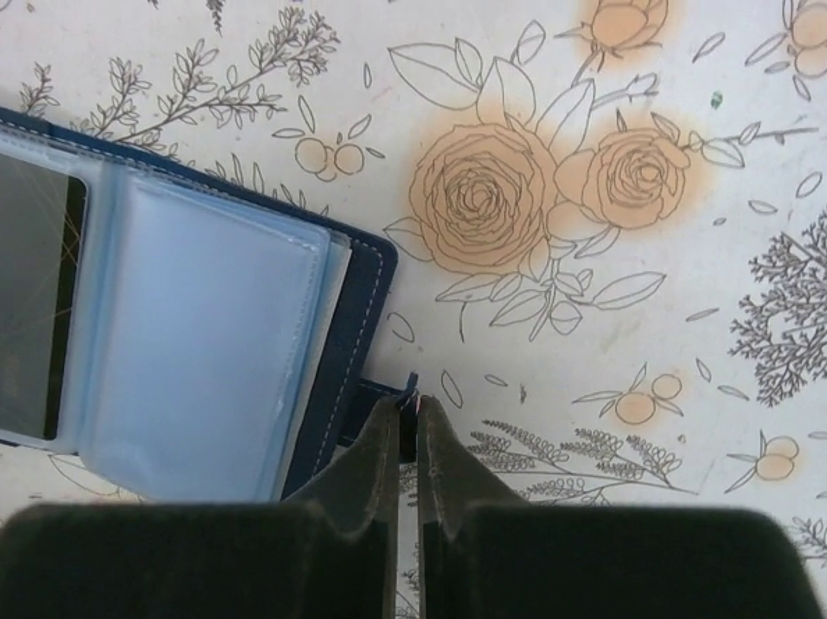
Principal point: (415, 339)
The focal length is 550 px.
1. Vector, fingertips to the dark card, camera axes x right, y down, z forward, millimetres.
(-105, -56, -1)
